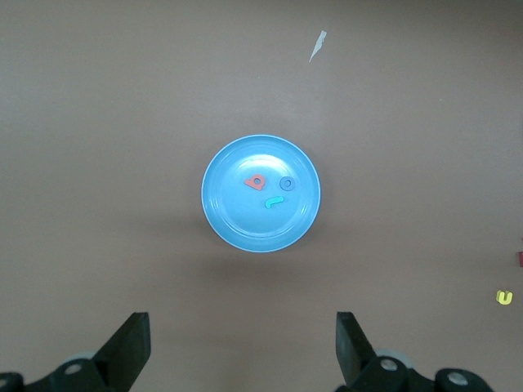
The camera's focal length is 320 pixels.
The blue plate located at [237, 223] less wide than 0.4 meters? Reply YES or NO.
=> YES
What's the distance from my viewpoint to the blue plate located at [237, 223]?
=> Approximately 547 millimeters
